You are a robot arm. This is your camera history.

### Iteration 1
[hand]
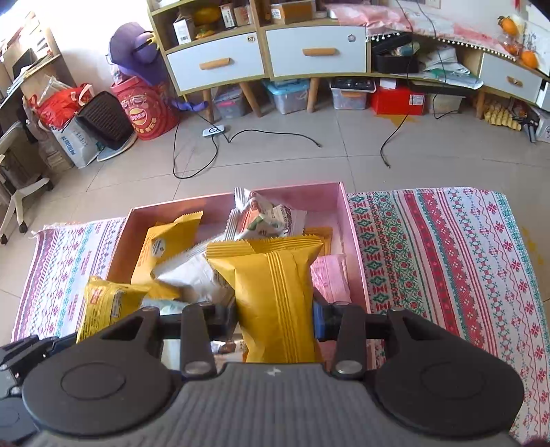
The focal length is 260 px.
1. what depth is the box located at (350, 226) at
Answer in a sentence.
I'd estimate 22.2 centimetres.
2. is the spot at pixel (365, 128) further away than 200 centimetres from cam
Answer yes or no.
no
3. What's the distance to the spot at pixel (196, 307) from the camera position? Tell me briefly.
Depth: 9.1 centimetres.
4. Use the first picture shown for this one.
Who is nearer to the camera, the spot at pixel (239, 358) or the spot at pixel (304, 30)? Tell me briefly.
Going with the spot at pixel (239, 358).
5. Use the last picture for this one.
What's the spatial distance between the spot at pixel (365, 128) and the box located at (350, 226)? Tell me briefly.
Close to 85.2 centimetres.

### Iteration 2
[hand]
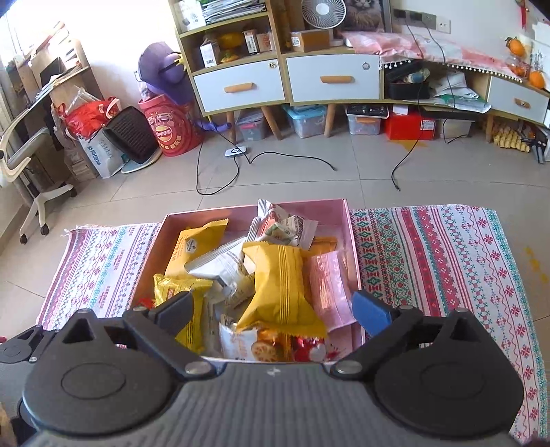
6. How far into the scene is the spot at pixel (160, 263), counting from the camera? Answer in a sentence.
I'd say 32.6 centimetres.
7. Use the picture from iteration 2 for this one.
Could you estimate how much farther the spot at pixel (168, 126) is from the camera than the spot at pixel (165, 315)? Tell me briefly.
Roughly 103.3 centimetres farther from the camera.
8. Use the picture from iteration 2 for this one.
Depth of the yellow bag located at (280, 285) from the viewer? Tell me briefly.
Approximately 20.6 centimetres.
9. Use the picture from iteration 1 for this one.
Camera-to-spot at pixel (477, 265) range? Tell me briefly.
21.7 centimetres.
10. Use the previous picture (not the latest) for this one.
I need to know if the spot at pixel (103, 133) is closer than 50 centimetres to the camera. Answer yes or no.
no
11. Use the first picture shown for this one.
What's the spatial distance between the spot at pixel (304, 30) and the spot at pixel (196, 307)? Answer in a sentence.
It's about 96.8 centimetres.
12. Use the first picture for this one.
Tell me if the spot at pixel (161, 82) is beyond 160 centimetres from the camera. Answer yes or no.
no
